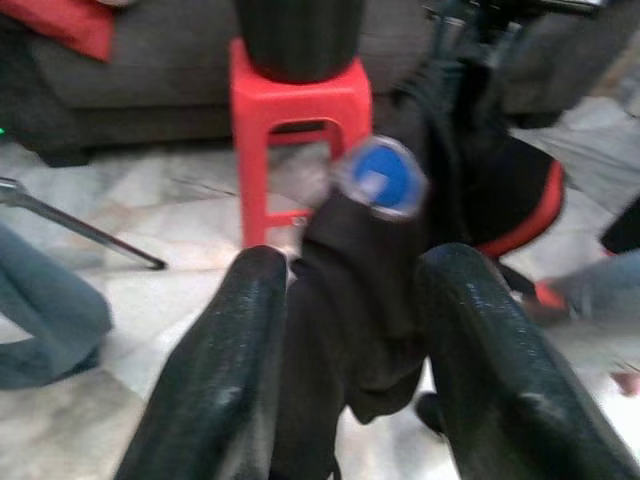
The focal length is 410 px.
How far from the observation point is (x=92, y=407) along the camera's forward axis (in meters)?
0.747

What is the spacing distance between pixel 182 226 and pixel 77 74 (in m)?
0.412

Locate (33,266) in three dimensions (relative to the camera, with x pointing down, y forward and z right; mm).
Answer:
(32, 502, -361)

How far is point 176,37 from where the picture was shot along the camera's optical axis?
91.3 centimetres

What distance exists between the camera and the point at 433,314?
0.088m

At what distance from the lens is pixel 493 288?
73 mm

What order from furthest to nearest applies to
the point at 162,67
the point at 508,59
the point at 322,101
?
1. the point at 162,67
2. the point at 322,101
3. the point at 508,59

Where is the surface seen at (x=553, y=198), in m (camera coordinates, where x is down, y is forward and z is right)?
(-0.032, 0.300, 0.177)

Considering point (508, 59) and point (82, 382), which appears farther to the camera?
point (82, 382)

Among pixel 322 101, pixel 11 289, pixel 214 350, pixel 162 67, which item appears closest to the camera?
pixel 214 350

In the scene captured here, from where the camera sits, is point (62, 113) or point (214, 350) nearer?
point (214, 350)

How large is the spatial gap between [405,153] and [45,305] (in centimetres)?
53.8

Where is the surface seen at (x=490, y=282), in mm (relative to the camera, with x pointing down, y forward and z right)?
(8, 74, 32)

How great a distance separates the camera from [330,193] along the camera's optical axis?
0.733 feet

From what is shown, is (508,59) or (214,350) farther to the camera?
(508,59)

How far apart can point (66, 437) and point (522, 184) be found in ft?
2.734

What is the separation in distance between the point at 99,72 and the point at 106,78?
0.018 m

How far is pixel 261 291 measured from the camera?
0.239ft

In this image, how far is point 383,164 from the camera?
223 mm

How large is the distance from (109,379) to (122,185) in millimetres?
532

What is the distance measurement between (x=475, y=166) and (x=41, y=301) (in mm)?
556

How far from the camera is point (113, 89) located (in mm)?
942

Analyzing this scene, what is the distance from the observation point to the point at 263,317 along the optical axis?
67mm
